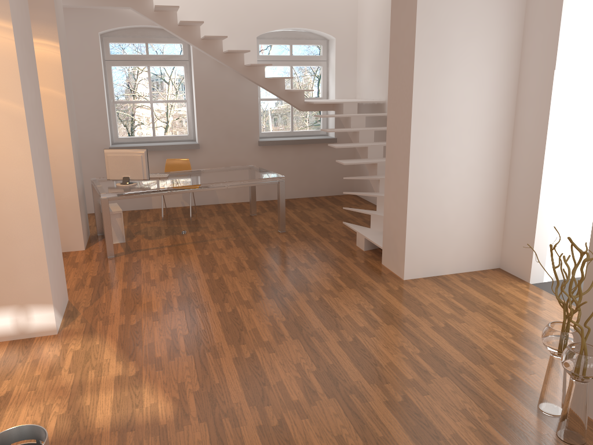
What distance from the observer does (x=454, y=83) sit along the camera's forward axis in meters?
4.73

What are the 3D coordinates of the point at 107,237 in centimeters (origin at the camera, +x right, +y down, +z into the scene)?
(-213, 17, 577)

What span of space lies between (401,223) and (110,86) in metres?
5.19

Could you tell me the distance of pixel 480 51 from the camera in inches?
186

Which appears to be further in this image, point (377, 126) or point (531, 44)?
point (377, 126)

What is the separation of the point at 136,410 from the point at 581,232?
4.34 m

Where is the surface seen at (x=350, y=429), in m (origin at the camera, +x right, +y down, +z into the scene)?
(0.30, 1.18, 2.92)

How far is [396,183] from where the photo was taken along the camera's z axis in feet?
16.7

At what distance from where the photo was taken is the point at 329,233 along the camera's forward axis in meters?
6.73

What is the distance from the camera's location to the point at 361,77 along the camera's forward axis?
8.36 m

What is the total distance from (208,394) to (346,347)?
1095 mm

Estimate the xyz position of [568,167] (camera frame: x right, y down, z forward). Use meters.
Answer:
(2.54, -0.51, 4.78)

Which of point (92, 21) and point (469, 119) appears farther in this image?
point (92, 21)

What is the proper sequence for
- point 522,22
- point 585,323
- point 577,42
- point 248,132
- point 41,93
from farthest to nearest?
point 248,132 > point 41,93 > point 522,22 > point 577,42 > point 585,323

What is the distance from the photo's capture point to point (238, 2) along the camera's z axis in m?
7.74

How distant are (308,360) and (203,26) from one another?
19.1 feet

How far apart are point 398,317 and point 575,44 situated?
2828 mm

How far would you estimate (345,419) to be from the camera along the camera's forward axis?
3.00 metres

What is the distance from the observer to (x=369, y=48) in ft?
26.2

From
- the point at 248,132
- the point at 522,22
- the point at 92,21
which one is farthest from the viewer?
the point at 248,132

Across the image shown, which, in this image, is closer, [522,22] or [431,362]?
[431,362]

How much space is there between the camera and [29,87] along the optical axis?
385cm

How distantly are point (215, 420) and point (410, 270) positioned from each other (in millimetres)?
2729
